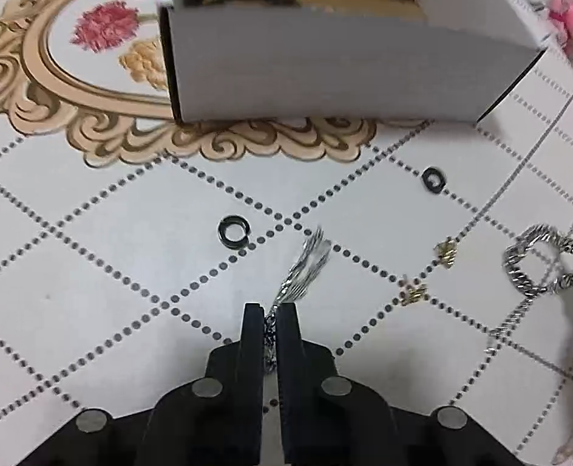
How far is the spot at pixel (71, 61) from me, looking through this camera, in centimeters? ~17.2 cm
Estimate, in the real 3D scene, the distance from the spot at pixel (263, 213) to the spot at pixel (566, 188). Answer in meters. ~0.214 m
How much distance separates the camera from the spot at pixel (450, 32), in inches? ~5.0 in
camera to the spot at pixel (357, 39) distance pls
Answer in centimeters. ~13.1 cm
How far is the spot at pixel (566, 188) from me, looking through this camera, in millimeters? ~207 mm
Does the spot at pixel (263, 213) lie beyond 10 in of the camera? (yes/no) No
